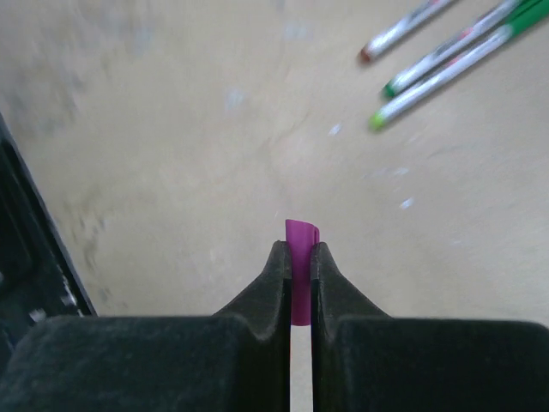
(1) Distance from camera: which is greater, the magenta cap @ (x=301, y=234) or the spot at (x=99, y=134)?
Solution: the spot at (x=99, y=134)
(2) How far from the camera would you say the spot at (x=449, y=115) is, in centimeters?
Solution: 23.5 cm
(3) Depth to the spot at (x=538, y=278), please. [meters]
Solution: 0.202 m
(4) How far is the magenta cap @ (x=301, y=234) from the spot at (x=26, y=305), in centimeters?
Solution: 27.7 cm
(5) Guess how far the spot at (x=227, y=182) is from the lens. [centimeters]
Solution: 27.6 cm
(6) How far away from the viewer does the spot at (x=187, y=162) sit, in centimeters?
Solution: 29.0 cm
